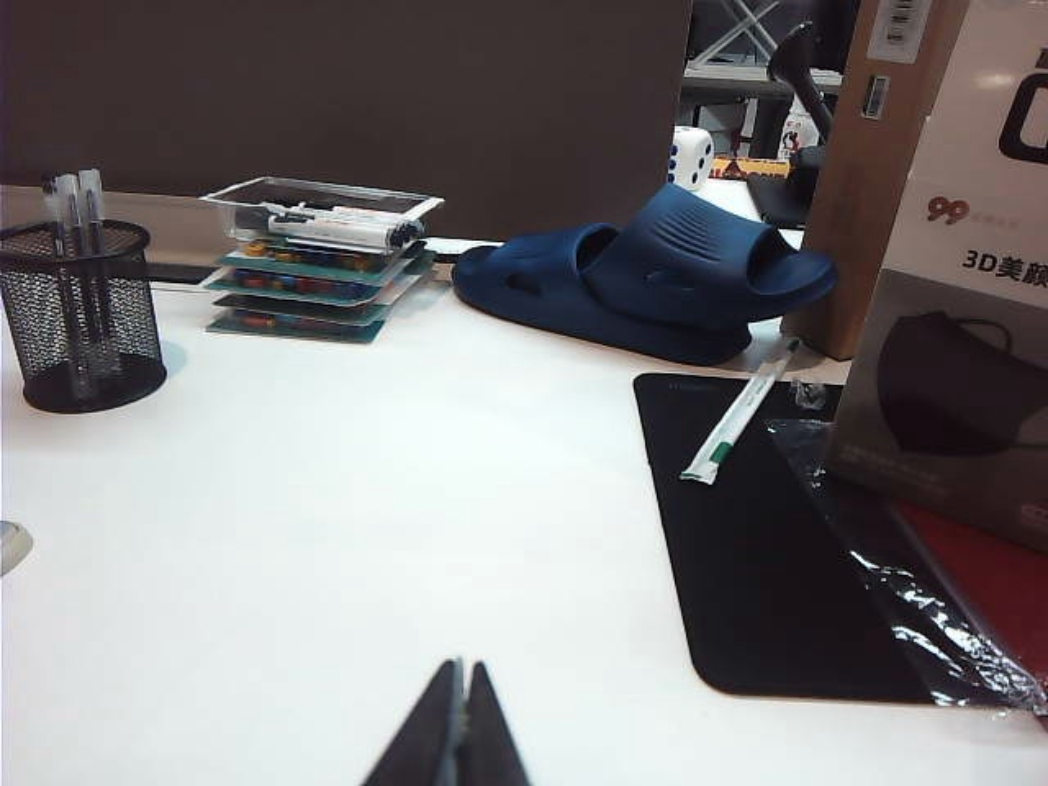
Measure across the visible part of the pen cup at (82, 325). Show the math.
Real size ~ 10.9 cm
Opposite edges: (71, 240), (93, 410)
Size in the image = sqrt((93 - 71)**2 + (410 - 240)**2) = 171 px
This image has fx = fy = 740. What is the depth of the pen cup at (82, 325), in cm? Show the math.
Depth = focal length * real size / size in the image = 740 * 10.9 / 171 = 47.2 cm
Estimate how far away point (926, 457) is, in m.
0.391
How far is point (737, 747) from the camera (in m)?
0.274
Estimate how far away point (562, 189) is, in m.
0.742
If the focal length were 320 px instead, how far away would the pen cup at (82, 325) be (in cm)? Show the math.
Depth = focal length * real size / size in the image = 320 * 10.9 / 171 = 20.4 cm
